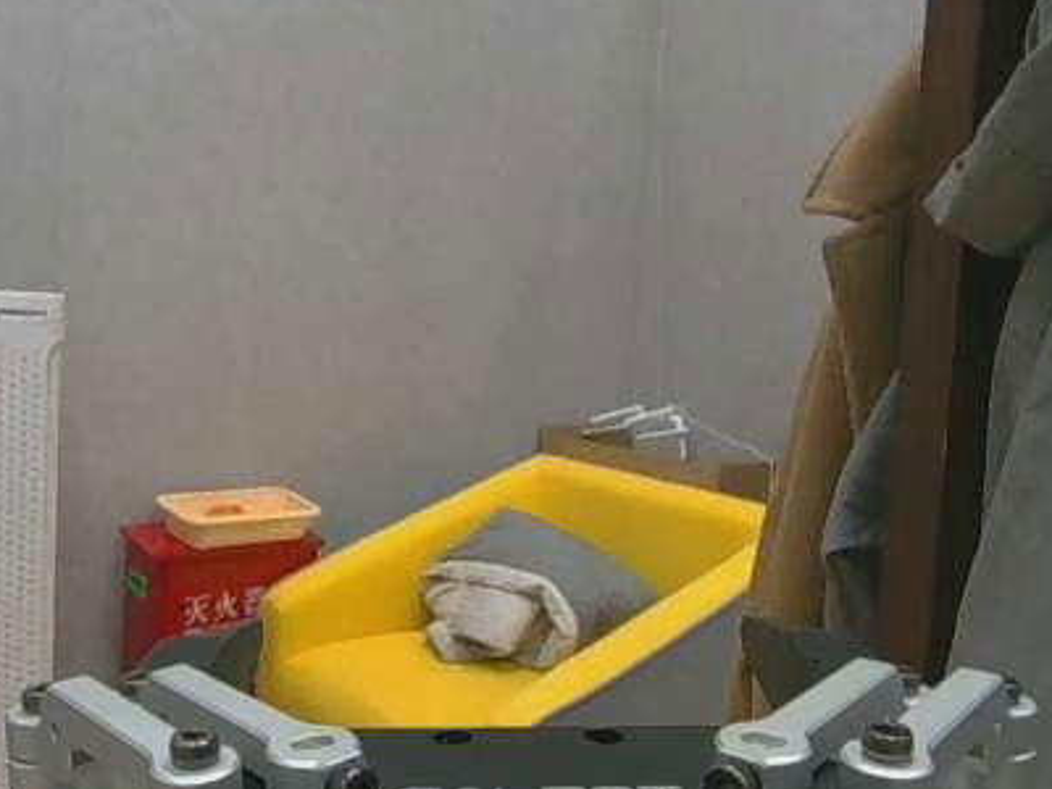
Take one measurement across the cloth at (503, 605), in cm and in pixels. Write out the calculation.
Physical size: about 35.7 cm
Opposite edges: (435, 651), (591, 548)
Size in the image = sqrt((591 - 435)^2 + (651 - 548)^2) = 187 px
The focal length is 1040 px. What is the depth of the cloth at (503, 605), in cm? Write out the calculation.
Distance = focal length * physical size / size in the image = 1040 * 35.7 / 187 = 198.5 cm
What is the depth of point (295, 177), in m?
2.225
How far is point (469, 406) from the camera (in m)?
2.566
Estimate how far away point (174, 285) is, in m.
2.095
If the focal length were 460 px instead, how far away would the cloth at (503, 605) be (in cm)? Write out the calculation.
Distance = focal length * physical size / size in the image = 460 * 35.7 / 187 = 87.8 cm
